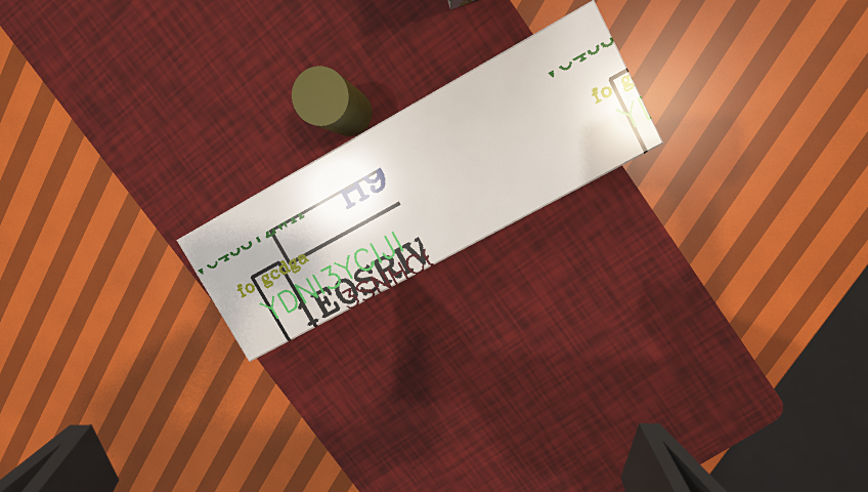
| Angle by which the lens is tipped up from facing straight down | 9 degrees |
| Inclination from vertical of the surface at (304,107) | 90 degrees |
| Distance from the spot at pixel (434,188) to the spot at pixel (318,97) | 5.9 cm |
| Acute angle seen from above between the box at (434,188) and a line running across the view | 29 degrees |
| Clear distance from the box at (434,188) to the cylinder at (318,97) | 0.6 cm |
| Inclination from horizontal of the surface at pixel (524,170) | 0 degrees |
